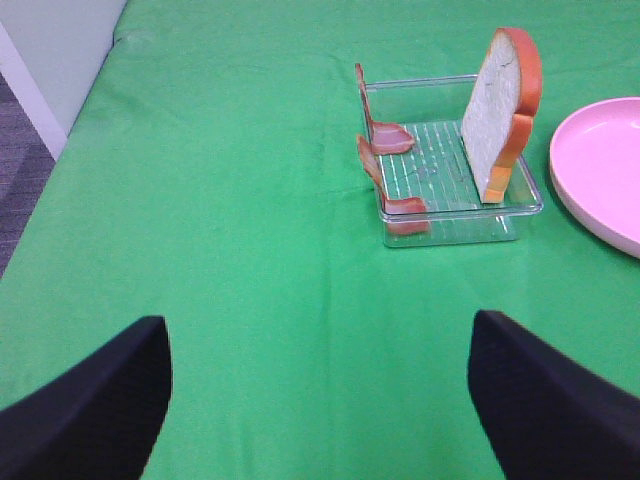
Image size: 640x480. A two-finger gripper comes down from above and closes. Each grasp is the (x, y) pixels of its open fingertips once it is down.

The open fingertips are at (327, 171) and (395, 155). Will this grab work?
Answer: Yes

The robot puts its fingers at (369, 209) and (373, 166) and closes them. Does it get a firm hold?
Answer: No

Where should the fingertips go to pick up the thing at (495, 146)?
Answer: [[340, 158], [387, 158]]

